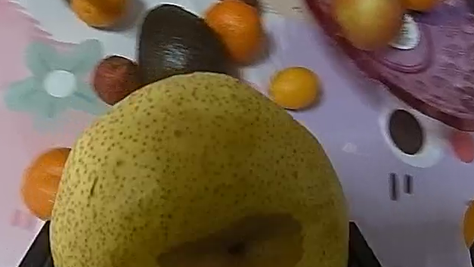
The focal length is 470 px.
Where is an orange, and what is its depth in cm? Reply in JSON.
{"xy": [236, 23], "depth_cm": 31.7}
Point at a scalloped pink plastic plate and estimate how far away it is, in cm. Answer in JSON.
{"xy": [463, 61], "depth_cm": 39.0}
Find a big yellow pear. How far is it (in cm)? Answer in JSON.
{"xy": [198, 228], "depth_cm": 7.9}
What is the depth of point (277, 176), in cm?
8.4
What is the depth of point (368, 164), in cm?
33.5
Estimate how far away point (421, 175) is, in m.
0.341
